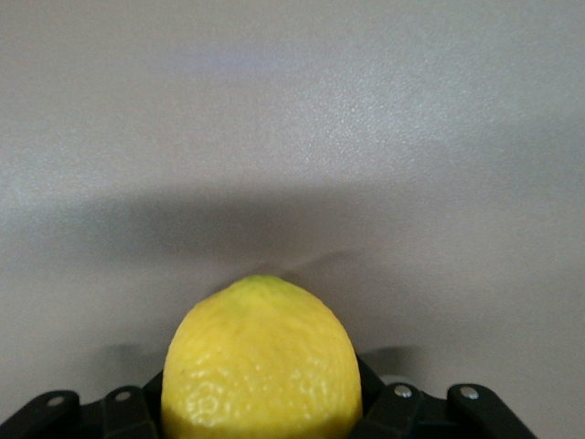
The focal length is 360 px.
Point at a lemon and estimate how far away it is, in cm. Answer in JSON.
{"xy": [260, 365], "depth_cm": 9.9}
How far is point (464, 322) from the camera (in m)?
0.145
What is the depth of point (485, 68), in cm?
13.0
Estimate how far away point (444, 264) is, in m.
0.142
